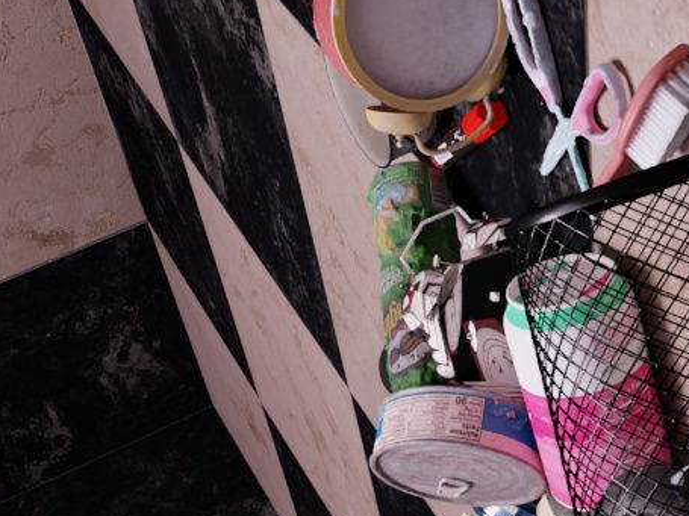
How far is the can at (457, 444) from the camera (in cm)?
101.5
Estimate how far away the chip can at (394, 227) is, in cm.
110.0
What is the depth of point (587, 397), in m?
0.895
